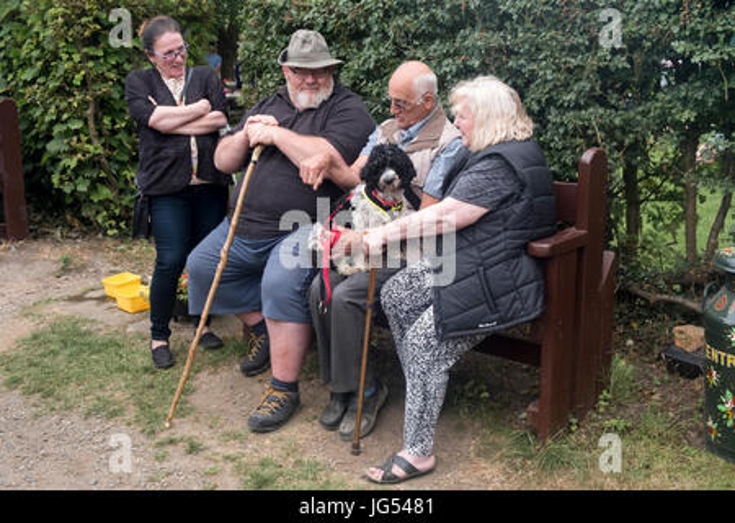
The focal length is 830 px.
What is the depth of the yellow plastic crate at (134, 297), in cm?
569.1
